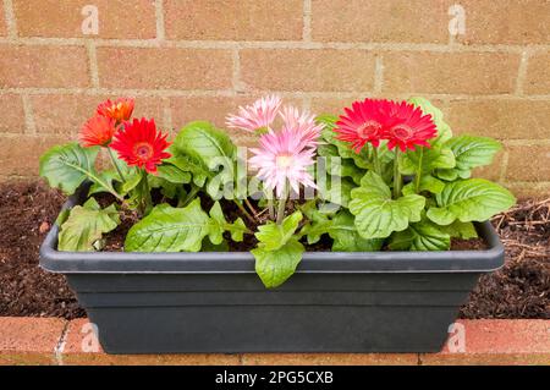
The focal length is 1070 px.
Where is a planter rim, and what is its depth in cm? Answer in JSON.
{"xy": [246, 259], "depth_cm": 129.0}
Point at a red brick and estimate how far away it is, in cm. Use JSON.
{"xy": [102, 358], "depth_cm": 141.0}
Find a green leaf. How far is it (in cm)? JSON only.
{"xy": [469, 202], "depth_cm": 132.4}
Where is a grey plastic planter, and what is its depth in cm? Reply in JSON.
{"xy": [282, 311], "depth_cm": 135.6}
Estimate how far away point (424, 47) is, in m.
1.67
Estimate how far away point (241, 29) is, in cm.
165.2
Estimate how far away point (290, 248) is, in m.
1.29
